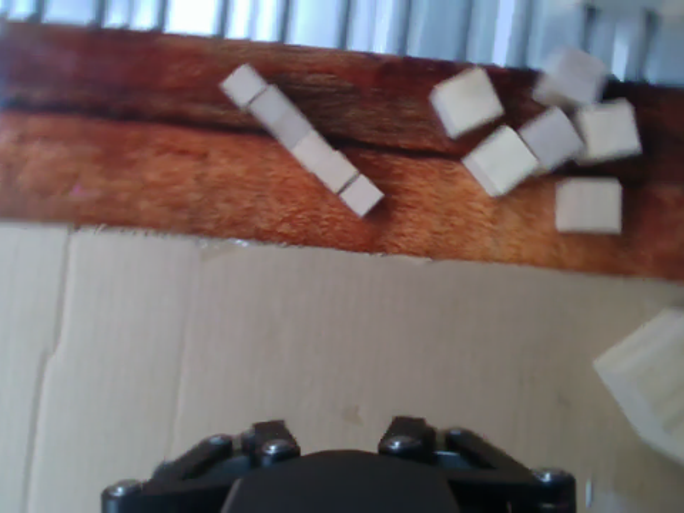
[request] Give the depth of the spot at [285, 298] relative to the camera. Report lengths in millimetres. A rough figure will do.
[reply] The spot at [285, 298] sits about 418 mm away.
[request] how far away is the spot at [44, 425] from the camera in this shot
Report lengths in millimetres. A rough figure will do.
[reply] It's 416 mm away.
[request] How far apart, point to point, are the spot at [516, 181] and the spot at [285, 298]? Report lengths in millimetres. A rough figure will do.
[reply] Roughly 164 mm in a straight line.
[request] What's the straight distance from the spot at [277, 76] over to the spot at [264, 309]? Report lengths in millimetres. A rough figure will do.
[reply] The distance is about 154 mm.
